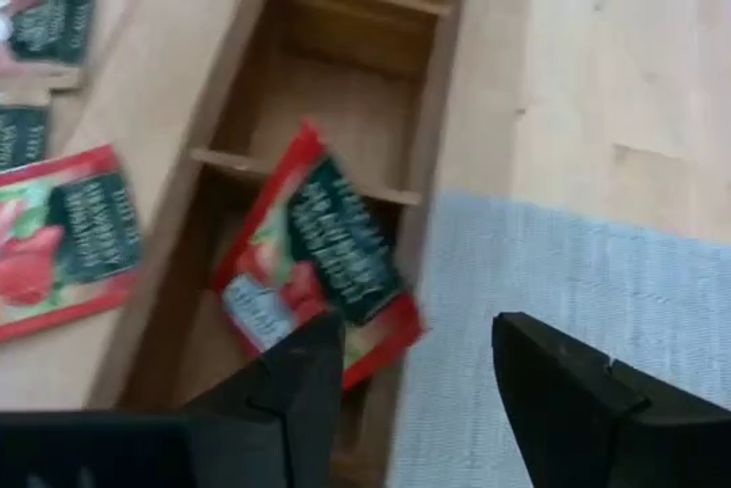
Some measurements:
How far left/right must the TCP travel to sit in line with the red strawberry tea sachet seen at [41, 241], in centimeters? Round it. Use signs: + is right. -13
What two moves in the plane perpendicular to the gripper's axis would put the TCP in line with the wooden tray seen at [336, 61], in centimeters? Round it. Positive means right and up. [-3, 6]
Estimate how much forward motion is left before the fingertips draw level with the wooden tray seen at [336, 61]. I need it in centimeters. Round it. 12
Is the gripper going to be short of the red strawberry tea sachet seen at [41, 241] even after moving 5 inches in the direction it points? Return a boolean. False
